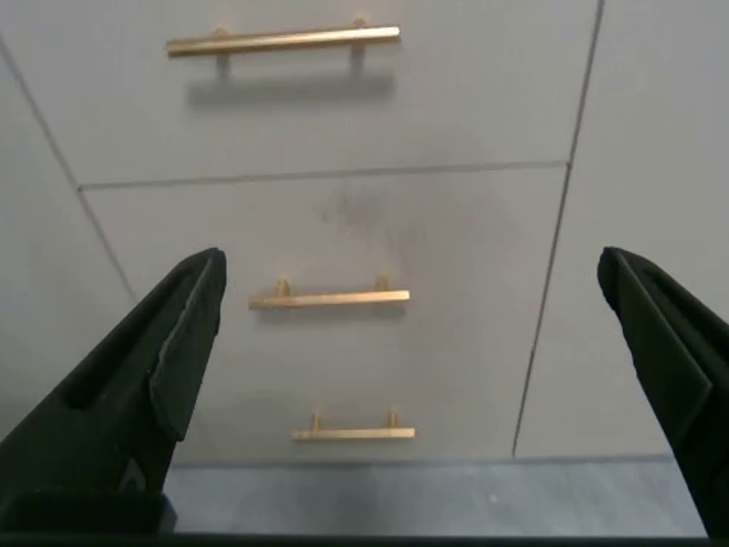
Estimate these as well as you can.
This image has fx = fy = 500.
> Depth of pixel column 397, row 225 from the viewer?
A: 8.7 inches
B: 18.0 inches
B
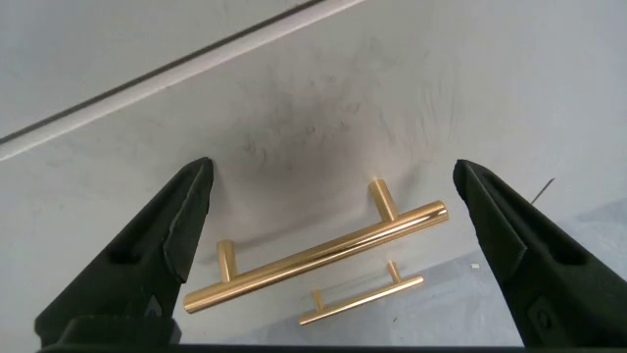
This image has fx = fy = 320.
> Depth of pixel column 597, row 234 from the viewer?
A: 36.9 inches
B: 67.1 inches
C: 20.3 inches
D: 11.1 inches
C
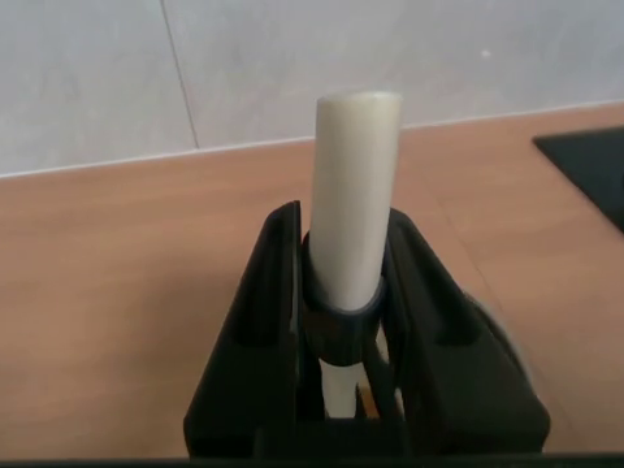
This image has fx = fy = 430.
> Depth of pixel column 200, row 99 from the viewer?
A: 38.0 inches
B: 15.0 inches
C: 9.4 inches
D: 23.9 inches
D
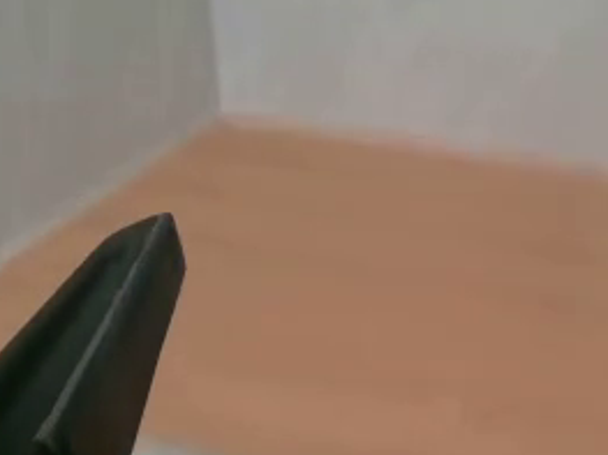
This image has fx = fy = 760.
> Depth of pixel column 86, row 123 from the viewer?
A: 144.2 inches
B: 54.9 inches
C: 89.0 inches
D: 33.9 inches
D
